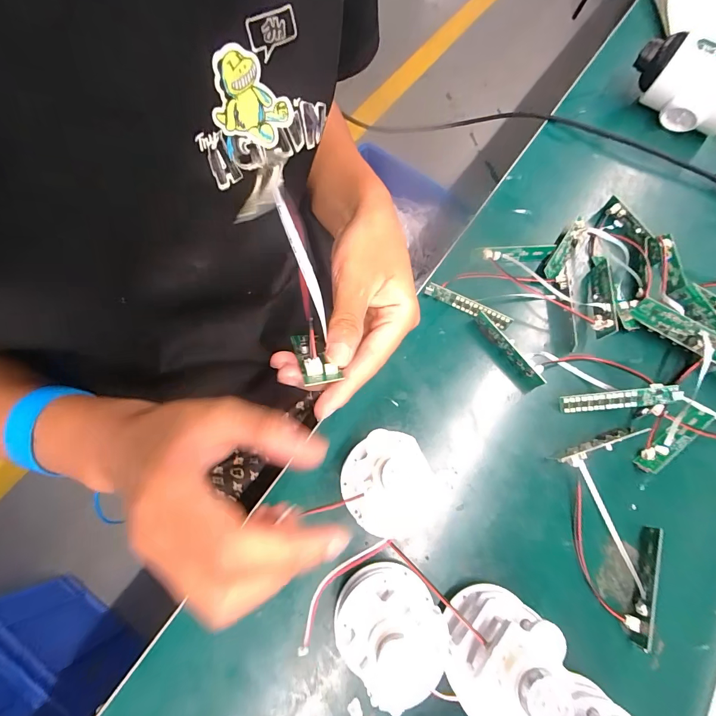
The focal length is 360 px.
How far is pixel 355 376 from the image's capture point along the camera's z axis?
7.83 inches

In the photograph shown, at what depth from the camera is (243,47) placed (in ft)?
0.631

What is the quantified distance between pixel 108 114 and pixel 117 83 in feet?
0.047

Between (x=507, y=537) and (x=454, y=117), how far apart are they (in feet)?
6.021

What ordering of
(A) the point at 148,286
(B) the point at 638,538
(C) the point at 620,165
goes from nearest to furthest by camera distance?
(A) the point at 148,286 < (B) the point at 638,538 < (C) the point at 620,165

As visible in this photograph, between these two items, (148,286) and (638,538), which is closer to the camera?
(148,286)

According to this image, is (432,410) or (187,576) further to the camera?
(432,410)

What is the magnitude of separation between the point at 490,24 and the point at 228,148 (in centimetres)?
213.1

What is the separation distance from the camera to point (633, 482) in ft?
0.989

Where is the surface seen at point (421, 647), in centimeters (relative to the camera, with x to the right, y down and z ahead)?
(3.7, 16.8, 20.8)

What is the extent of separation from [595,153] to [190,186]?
0.473 m

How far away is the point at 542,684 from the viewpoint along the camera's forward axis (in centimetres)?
18.4

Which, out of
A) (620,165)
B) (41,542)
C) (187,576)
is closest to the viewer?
(187,576)

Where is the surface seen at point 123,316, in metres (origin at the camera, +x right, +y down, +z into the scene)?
(-0.159, -0.028, 0.242)

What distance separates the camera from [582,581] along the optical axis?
0.273 meters

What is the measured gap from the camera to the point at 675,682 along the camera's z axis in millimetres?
248

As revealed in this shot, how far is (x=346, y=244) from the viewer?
227 millimetres

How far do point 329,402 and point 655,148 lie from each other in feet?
1.773

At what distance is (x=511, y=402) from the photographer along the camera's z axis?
32.3 cm

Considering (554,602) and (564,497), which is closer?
(554,602)

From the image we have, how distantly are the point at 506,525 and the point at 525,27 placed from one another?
88.87 inches

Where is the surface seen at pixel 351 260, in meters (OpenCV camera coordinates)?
(-0.004, -0.061, 0.223)

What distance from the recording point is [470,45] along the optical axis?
5.378ft
